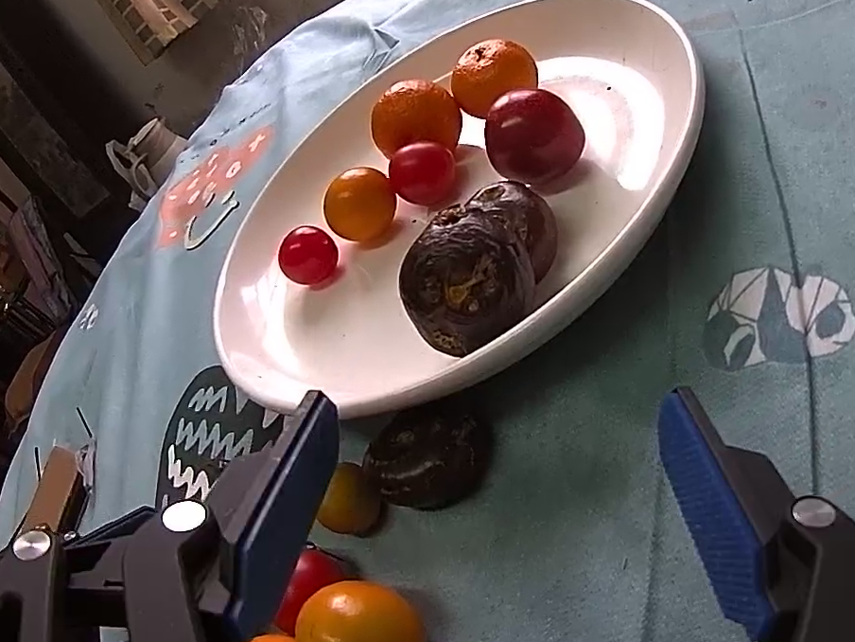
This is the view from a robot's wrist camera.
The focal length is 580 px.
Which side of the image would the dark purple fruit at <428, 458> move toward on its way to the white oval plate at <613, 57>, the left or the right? Right.
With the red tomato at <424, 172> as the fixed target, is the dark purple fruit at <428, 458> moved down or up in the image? Up.
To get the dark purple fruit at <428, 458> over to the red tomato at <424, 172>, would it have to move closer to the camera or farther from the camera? Farther.
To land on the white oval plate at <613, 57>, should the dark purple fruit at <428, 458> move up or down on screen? Up.
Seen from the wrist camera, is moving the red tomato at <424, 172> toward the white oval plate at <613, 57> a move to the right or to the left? Right.
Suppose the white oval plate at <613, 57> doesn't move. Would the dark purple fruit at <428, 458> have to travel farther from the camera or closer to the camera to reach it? Farther.
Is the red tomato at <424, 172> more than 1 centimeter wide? Yes.
